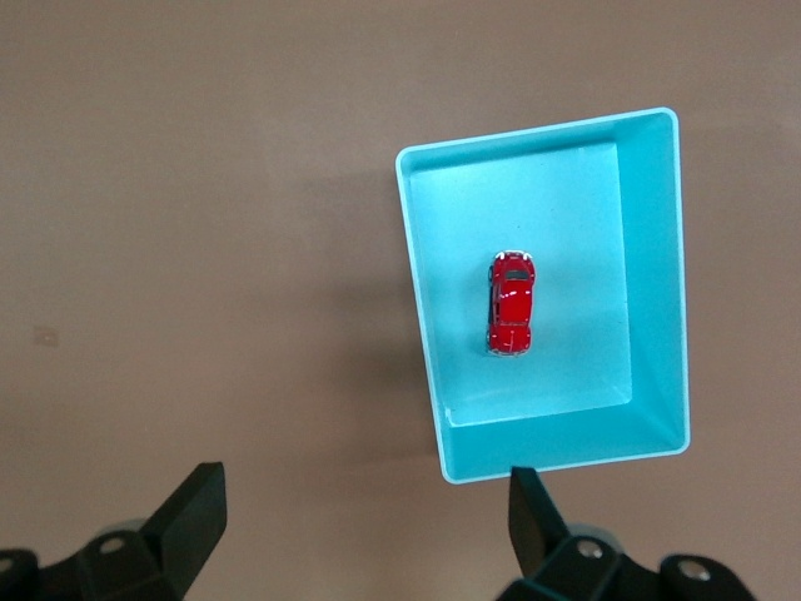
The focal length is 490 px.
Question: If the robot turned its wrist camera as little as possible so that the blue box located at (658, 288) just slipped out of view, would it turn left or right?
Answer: left

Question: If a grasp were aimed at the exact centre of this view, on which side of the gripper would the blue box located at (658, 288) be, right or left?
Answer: right

